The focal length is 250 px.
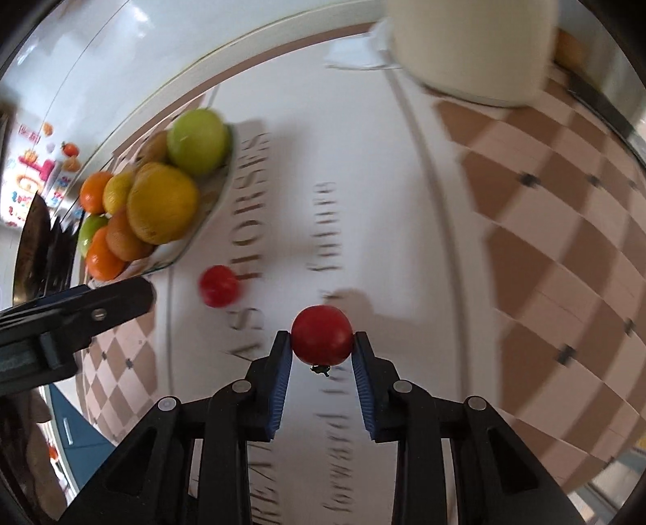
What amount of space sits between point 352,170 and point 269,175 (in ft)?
0.219

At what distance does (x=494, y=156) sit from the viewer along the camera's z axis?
0.135 m

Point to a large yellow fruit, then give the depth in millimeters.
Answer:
(162, 204), 146 millimeters

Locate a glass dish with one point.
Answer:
(209, 210)

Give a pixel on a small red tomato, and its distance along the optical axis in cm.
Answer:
(219, 286), 15.0 cm

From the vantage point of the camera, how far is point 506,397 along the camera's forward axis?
97mm

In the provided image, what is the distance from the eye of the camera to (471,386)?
0.352ft

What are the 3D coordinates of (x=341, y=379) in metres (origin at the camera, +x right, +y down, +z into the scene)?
(0.011, 0.066, 0.132)

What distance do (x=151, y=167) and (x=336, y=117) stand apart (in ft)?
0.504

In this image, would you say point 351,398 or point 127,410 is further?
point 127,410

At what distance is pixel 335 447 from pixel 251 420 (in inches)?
3.61

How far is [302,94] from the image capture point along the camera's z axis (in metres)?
0.209

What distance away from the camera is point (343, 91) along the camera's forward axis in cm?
19.3

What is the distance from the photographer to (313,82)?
21.0 centimetres

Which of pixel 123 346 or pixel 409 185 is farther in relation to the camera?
pixel 123 346

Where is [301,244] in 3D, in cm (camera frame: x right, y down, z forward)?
(-1.4, -1.2, 16.2)

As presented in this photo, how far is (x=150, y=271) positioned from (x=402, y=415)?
20.3 cm

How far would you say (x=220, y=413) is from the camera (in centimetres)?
5.8

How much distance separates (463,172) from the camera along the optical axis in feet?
0.459

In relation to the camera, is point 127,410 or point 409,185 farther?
point 127,410

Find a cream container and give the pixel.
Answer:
(473, 47)
